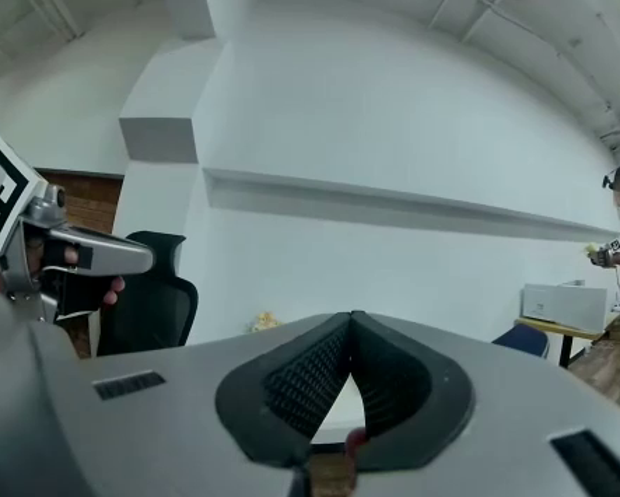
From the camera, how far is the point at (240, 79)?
900 millimeters

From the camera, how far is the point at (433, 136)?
914 millimeters

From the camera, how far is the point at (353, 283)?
1041 millimeters

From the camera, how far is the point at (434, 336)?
80 millimeters

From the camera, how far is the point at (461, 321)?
1050 millimeters

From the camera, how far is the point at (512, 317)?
1059 millimeters

